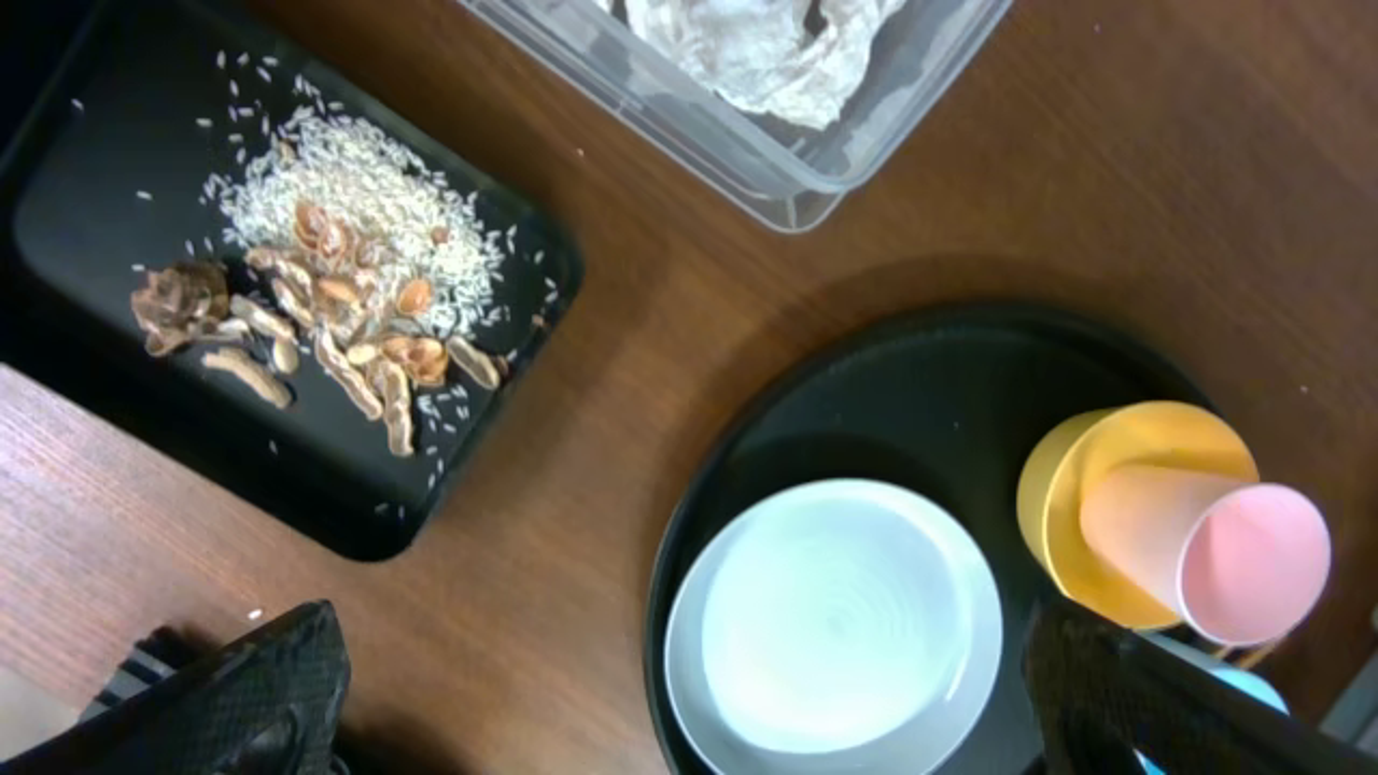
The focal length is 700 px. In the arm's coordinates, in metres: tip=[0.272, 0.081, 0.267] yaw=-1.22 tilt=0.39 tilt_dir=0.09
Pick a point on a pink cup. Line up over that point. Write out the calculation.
Pink cup: at (1217, 539)
Where the gripper would land: (635, 409)
Gap right in the image ≈ 0.262 m
Gap up in the image ≈ -0.051 m
Image right, in the arm's axes = (cos(yaw), sin(yaw)) = (cos(-1.22), sin(-1.22)) = (0.344, -0.939)
Image up, in the arm's axes = (-sin(yaw), cos(yaw)) = (0.939, 0.344)
Move = gap right × image right + gap up × image up = 0.262 × (0.344, -0.939) + (-0.051) × (0.939, 0.344) = (0.042, -0.264) m
Goal = tip + move = (0.272, 0.081) + (0.042, -0.264) = (0.314, -0.183) m
Length of the move = √(0.042² + (-0.264)²) = 0.267 m
Lined up to begin with (within 0.02 m)? 0.267 ≥ 0.02, so no
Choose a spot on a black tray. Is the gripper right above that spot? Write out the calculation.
Black tray: at (125, 147)
Where the gripper would land: (635, 409)
Gap right in the image ≈ -0.242 m
Gap up in the image ≈ 0.127 m
Image right, in the arm's axes = (cos(yaw), sin(yaw)) = (cos(-1.22), sin(-1.22)) = (0.344, -0.939)
Image up, in the arm's axes = (-sin(yaw), cos(yaw)) = (0.939, 0.344)
Move = gap right × image right + gap up × image up = -0.242 × (0.344, -0.939) + 0.127 × (0.939, 0.344) = (0.036, 0.271) m
Goal = tip + move = (0.272, 0.081) + (0.036, 0.271) = (0.308, 0.352) m
Length of the move = √(0.036² + 0.271²) = 0.273 m
Lined up (within 0.02 m)? 0.273 ≥ 0.02, so no
